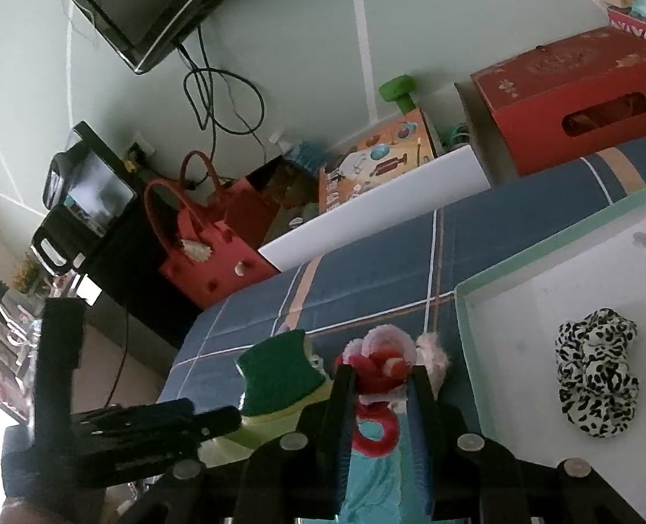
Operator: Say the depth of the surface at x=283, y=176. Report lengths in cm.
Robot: Approx. 77.1 centimetres
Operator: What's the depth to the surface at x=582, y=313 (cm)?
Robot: Approx. 20.5 centimetres
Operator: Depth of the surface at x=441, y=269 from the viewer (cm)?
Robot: Approx. 34.5 centimetres
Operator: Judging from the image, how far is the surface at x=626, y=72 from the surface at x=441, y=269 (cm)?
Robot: Approx. 39.8 centimetres
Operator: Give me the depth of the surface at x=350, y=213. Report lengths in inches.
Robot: Approx. 20.5 inches
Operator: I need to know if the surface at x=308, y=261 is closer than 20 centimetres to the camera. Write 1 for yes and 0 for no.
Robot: 0
